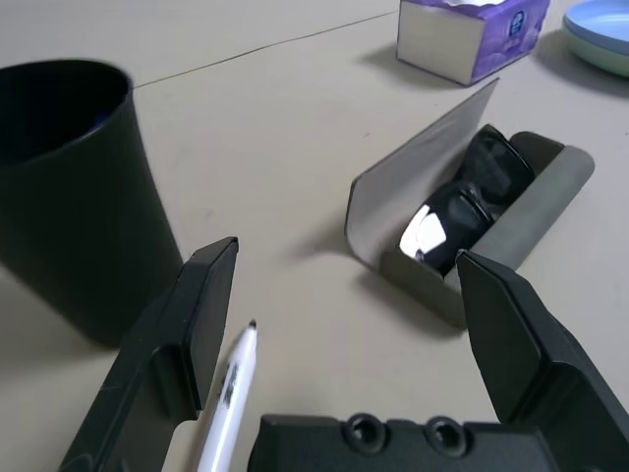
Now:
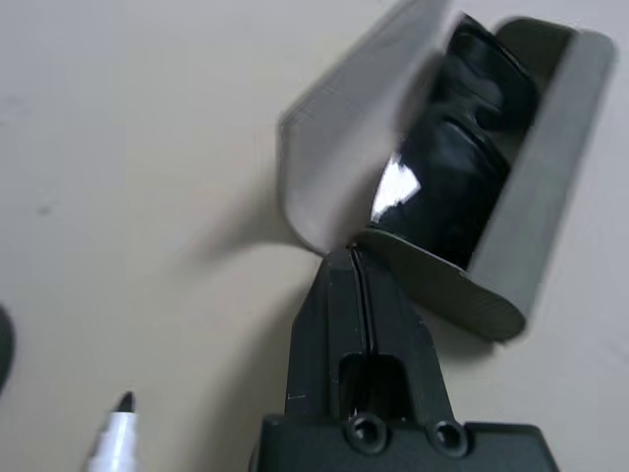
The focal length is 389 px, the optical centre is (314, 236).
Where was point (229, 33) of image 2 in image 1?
[329, 114]
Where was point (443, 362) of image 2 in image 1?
[428, 335]
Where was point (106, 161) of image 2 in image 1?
[241, 190]
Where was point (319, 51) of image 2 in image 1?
[389, 135]
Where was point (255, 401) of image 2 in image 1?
[314, 336]
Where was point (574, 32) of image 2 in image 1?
[563, 147]
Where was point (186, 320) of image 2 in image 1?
[280, 288]
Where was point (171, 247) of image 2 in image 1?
[276, 246]
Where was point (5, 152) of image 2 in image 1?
[182, 176]
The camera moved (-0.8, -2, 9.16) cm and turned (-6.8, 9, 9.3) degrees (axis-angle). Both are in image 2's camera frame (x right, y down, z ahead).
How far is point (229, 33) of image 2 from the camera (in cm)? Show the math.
Same point in image 1: (329, 114)
Lens distortion: small
Without the rotation = (329, 114) rotated by (6.8, -9, -9.3) degrees = (242, 64)
Shift in y = 64 − 33 = 31 px
Pixels from centre = 64 − 236 = -172 px
Depth = (focal length × move down − pixels from centre × move ahead) ÷ shift = (389 × (-2) − (-172) × 9.16) ÷ 31 = (-778 − (-1575.52)) ÷ 31 = 797.52 ÷ 31 = 25.7 cm
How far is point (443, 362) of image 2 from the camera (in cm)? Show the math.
Same point in image 1: (428, 335)
Lens distortion: small
Without the rotation = (428, 335) rotated by (6.8, -9, -9.3) degrees = (373, 271)
Shift in y = 271 − 362 = -91 px
Pixels from centre = 271 − 236 = 35 px
Depth = (focal length × move down − pixels from centre × move ahead) ÷ shift = (389 × (-2) − 35 × 9.16) ÷ (-91) = (-778 − 320.6) ÷ (-91) = -1098.6 ÷ (-91) = 12.1 cm
